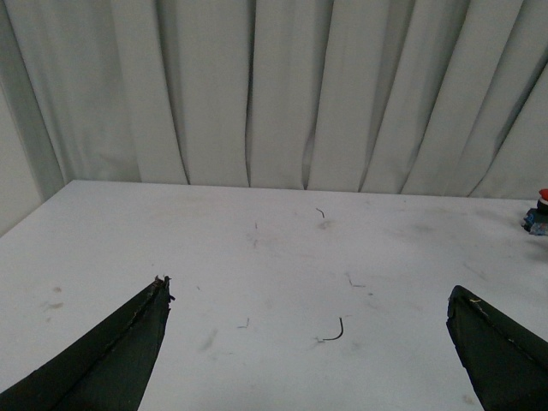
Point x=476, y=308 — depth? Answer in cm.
8.8

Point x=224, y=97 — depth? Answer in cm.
57.7

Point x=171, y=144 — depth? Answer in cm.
63.8

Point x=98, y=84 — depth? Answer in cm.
58.6

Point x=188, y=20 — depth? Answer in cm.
50.9

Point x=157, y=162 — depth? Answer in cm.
66.6

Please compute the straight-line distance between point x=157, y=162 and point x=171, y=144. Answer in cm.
5.3

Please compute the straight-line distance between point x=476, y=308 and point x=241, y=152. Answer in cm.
58.6

